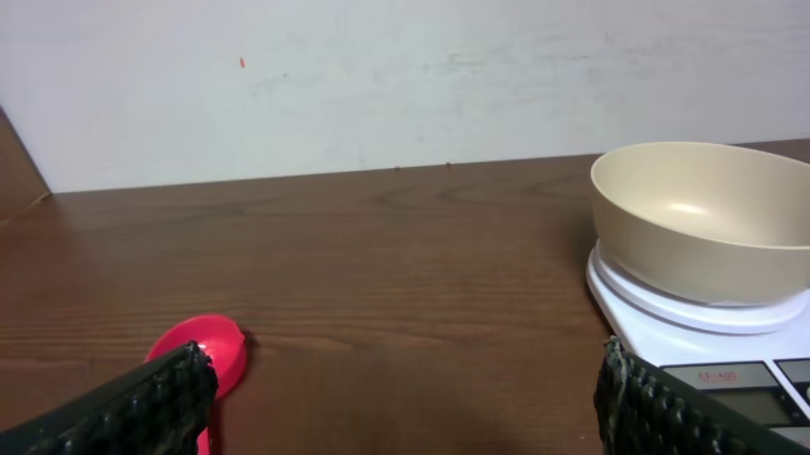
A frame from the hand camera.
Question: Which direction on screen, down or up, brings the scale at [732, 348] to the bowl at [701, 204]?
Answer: Up

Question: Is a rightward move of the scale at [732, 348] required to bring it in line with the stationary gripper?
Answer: Nope

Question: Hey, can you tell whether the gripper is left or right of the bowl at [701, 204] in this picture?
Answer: Left

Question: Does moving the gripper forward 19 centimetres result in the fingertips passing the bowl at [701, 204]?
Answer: Nope

